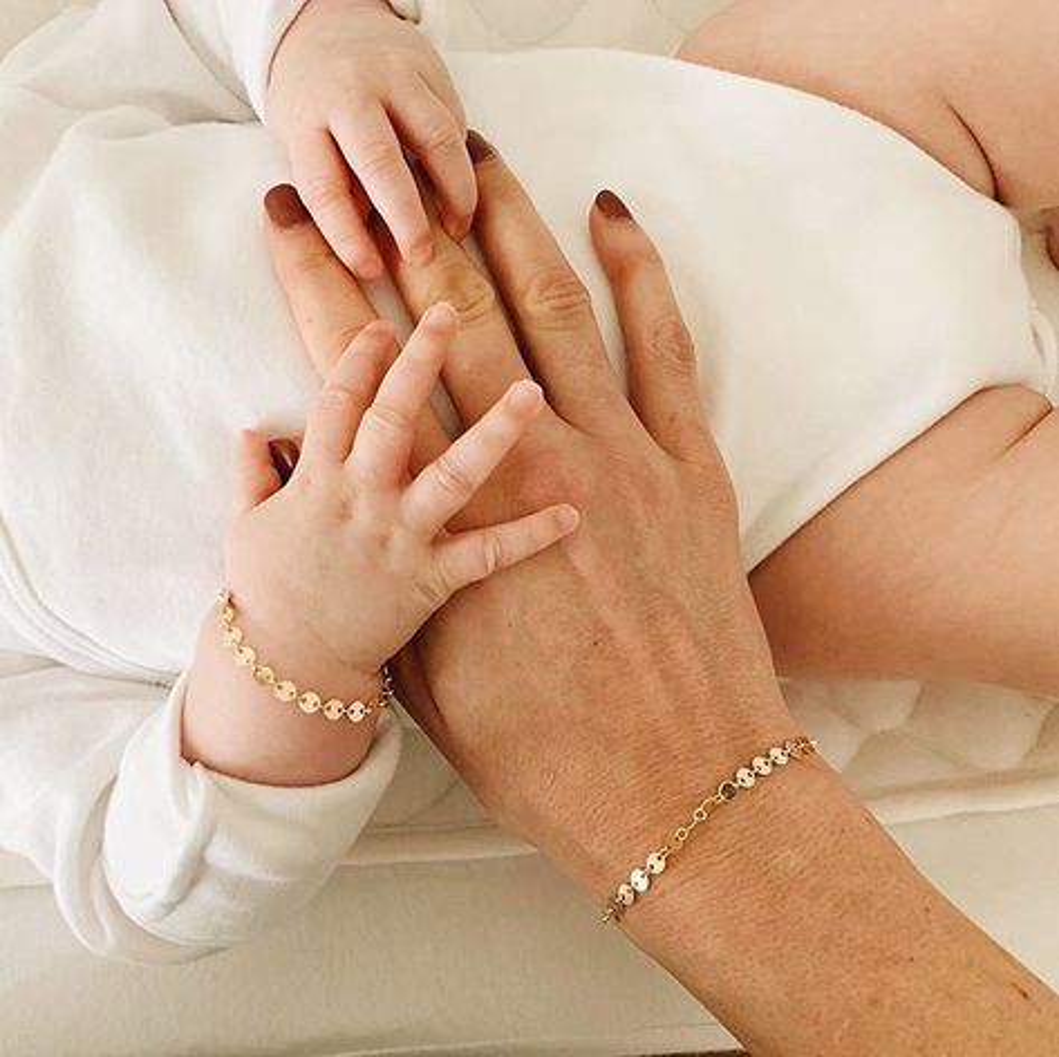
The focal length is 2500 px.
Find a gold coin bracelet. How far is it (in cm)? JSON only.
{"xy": [699, 818], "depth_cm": 54.3}
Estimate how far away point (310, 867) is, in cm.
57.4
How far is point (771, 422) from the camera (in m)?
0.608
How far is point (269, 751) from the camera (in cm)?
55.9
